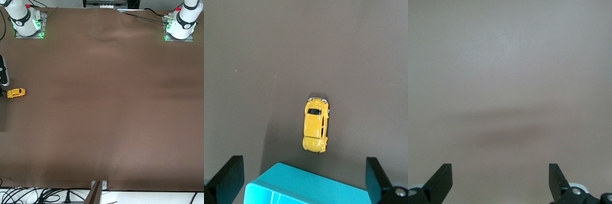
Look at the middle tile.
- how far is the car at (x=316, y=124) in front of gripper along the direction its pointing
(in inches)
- Roughly 8.7 in.
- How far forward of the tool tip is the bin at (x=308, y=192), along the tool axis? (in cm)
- 17.8 cm in the pointing direction.
